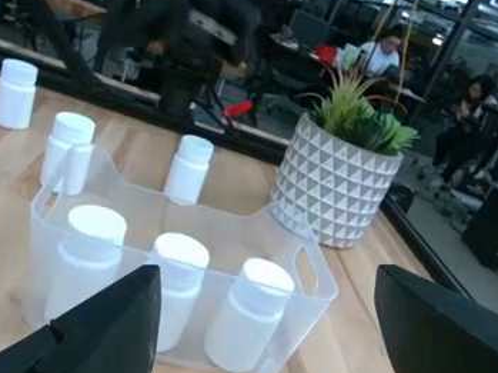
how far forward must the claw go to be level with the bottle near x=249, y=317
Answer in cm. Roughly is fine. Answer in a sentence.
Along the gripper's pointing direction, the bottle near x=249, y=317 lies ahead of the fingertips by 15 cm.

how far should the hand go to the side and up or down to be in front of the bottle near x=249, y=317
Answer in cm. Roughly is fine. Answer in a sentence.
The alignment correction needed for the bottle near x=249, y=317 in the end effector's frame is 0 cm left and 11 cm down.

